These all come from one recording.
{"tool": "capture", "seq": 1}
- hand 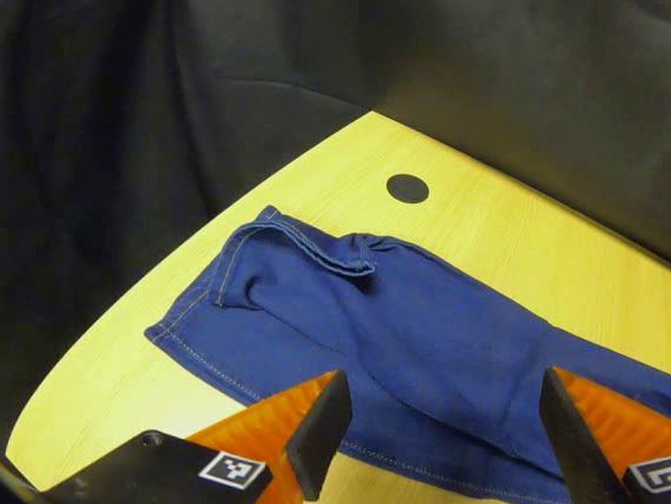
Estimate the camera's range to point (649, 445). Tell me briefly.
Maybe 0.064 m.
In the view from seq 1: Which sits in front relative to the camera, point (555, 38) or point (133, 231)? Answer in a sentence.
That's point (555, 38).
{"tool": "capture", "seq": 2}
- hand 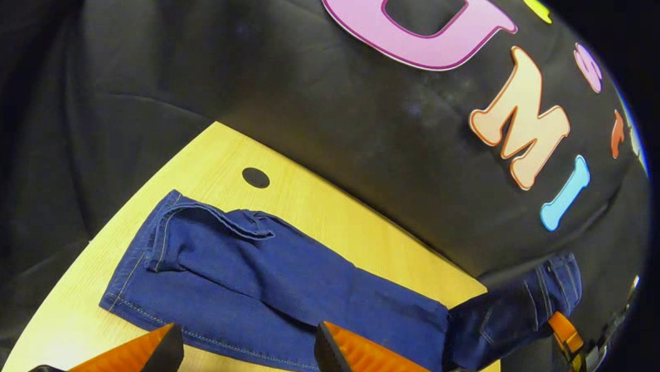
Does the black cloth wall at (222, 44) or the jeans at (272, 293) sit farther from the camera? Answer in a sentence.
The black cloth wall is farther.
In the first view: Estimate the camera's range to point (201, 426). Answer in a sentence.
The depth is 0.258 m.
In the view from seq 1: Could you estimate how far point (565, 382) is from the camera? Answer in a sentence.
I'd estimate 0.114 m.
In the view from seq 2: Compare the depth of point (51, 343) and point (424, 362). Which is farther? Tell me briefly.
Point (424, 362), I'd say.
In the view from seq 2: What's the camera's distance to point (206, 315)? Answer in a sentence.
It's roughly 0.220 m from the lens.
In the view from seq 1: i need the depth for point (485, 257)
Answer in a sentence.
That's 0.398 m.
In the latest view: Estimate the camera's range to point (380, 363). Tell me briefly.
About 0.091 m from the camera.
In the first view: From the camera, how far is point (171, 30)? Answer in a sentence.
I'd say 0.503 m.
